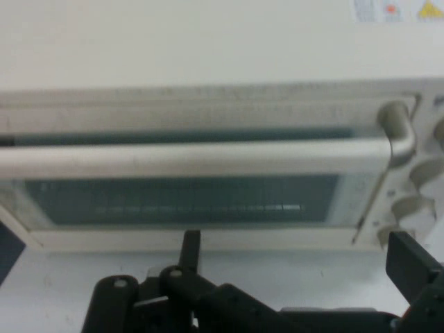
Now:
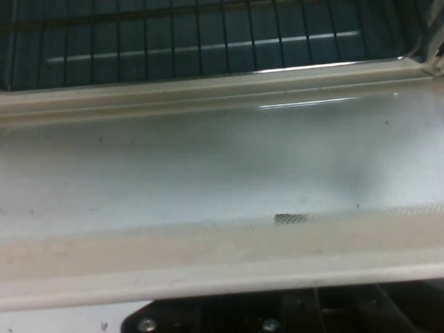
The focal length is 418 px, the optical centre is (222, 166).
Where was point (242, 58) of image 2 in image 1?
[224, 216]
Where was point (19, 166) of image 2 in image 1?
[66, 278]
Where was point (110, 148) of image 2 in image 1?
[129, 270]
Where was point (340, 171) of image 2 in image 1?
[285, 302]
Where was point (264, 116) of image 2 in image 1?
[236, 256]
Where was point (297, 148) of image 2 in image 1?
[257, 283]
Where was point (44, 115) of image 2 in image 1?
[89, 244]
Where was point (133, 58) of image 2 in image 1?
[153, 210]
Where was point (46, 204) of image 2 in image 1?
[80, 307]
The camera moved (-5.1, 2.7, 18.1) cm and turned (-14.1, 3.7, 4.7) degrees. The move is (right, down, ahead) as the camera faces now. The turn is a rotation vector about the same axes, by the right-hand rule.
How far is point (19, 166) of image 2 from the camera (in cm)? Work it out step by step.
Match in image 1: (66, 278)
Lens distortion: small
Without the rotation = (66, 278) rotated by (14.1, -3.7, -4.7) degrees = (47, 187)
Disparity in x = 47 - 19 = 28 px
Pixels from centre = 47 - 222 = -175 px
Depth = (focal length * move right - pixels from centre * move ahead) / disparity = (418 * (-5.1) - (-175) * 18.1) / 28 = (-2131.8 - (-3167.5)) / 28 = 1035.7 / 28 = 37.0 cm
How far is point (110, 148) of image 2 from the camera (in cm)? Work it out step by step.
Match in image 1: (129, 270)
Lens distortion: small
Without the rotation = (129, 270) rotated by (14.1, -3.7, -4.7) degrees = (108, 174)
Disparity in y = 174 - 148 = 26 px
Pixels from centre = 174 - 166 = 8 px
Depth = (focal length * move down - pixels from centre * move ahead) / disparity = (418 * 2.7 - 8 * 18.1) / 26 = (1128.6 - 144.8) / 26 = 983.8 / 26 = 37.8 cm
